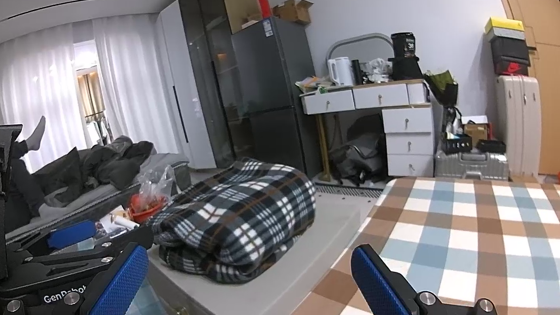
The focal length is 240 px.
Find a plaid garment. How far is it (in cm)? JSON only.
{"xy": [231, 225], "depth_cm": 29.9}
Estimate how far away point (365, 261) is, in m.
0.093
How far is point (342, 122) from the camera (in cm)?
194.0
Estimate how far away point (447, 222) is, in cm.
36.2
